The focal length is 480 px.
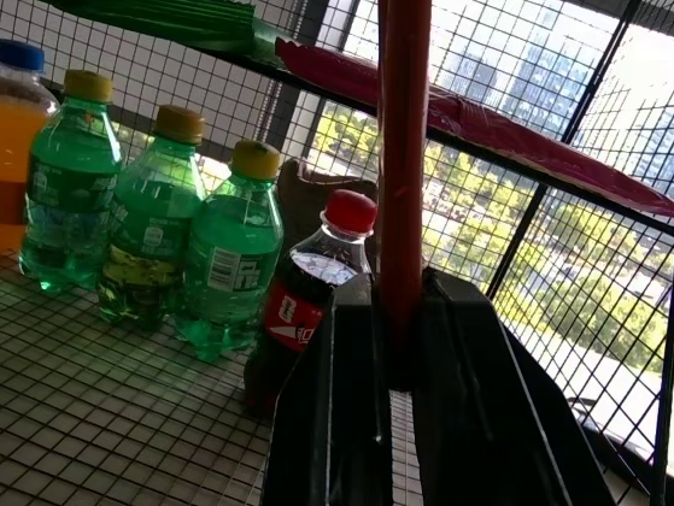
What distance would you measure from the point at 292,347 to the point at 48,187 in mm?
203

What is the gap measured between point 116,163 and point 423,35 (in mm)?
322

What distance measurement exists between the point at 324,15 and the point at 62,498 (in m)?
0.684

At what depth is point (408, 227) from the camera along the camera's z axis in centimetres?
7.8

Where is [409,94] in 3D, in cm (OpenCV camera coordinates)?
(1.1, -2.5, 7.4)

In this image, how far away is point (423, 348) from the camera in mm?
74

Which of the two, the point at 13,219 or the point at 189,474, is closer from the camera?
the point at 189,474

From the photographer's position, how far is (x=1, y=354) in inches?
11.39

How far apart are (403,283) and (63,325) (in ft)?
1.063

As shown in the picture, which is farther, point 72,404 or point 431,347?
point 72,404

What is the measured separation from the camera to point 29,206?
34.2cm

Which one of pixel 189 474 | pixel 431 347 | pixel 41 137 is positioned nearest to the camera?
pixel 431 347

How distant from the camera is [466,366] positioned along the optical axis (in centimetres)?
6.6

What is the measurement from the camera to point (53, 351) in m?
0.306

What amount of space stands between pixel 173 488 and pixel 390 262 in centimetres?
22.4

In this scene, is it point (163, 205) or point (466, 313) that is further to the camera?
point (163, 205)

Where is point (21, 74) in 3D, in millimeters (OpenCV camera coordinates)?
(-230, -130, 347)

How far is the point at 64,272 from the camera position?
0.358m

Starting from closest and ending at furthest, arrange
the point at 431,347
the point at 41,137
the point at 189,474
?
the point at 431,347 → the point at 189,474 → the point at 41,137

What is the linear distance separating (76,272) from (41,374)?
0.098 m

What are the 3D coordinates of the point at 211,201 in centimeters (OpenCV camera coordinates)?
(-8.2, -3.4, 31.5)

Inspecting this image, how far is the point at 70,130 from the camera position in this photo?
32.4 centimetres

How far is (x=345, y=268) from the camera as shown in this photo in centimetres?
28.6
